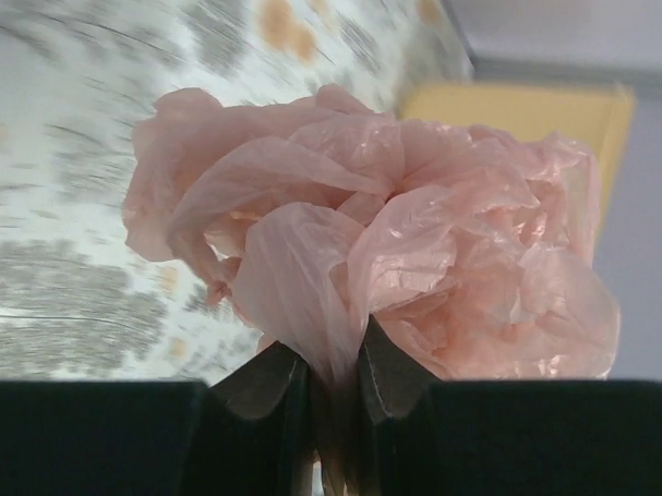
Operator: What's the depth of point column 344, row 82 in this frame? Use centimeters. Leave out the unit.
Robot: 45.2
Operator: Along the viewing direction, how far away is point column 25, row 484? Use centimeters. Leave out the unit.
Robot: 3.0
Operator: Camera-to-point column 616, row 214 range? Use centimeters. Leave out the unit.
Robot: 73.1
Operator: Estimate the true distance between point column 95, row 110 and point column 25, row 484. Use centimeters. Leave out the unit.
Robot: 25.7
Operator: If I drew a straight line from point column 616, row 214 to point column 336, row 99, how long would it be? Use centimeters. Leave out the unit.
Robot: 71.7
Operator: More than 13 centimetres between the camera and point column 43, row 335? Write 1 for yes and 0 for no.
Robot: 1
